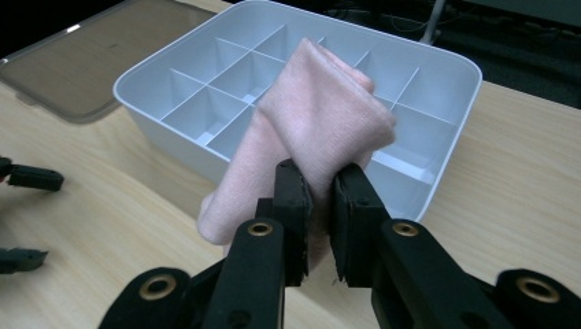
distance from camera to the folded pink cloth at pixel <308, 129> (centimetres): 8.7
depth at point <325, 302> (centimetres): 24.0
depth to the white tray at pixel <439, 65> (centimetres): 32.1
far object the brown lid at pixel <82, 62> vs point <165, 150>: brown lid at pixel <82, 62>
point <65, 154> z-depth (centimetres): 34.4
camera range to point <339, 310> (centimetres): 23.6
point <335, 96> camera range (centimetres): 8.3
